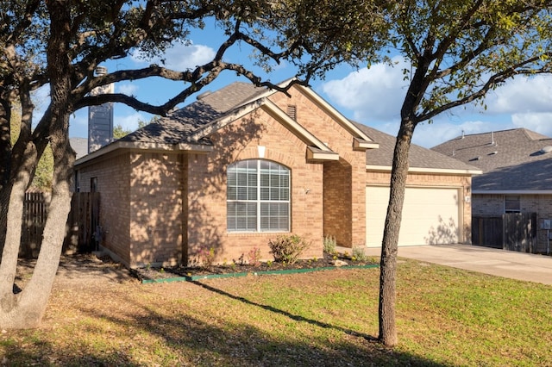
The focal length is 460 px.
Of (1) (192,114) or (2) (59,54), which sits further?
(1) (192,114)

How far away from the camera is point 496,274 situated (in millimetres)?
13016

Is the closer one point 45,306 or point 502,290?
point 45,306

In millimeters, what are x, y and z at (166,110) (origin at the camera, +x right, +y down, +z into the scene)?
(-2398, -1589, 10094)

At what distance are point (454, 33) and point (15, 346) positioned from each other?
7.56 meters

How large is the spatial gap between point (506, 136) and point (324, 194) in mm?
17223

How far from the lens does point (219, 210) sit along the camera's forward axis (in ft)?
42.1

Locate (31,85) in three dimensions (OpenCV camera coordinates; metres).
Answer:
(-5.50, -2.20, 10.42)

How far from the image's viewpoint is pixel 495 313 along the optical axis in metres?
8.88

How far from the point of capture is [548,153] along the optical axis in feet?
82.2

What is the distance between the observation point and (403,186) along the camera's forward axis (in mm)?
6898

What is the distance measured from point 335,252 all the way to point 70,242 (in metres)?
9.04

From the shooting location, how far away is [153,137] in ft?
40.8

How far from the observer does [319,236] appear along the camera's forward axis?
1430 cm

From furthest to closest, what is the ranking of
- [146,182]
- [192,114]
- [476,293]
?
[192,114] → [146,182] → [476,293]

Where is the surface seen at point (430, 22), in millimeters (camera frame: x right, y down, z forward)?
(2368, -2461, 7082)

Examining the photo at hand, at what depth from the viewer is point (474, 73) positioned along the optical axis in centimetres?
777

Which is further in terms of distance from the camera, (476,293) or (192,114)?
(192,114)

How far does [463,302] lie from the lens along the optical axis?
9586mm

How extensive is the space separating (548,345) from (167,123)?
1080 cm

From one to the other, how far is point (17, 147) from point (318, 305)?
6.47 metres

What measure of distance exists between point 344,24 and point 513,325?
6493mm

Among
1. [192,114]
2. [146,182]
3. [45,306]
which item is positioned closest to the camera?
[45,306]
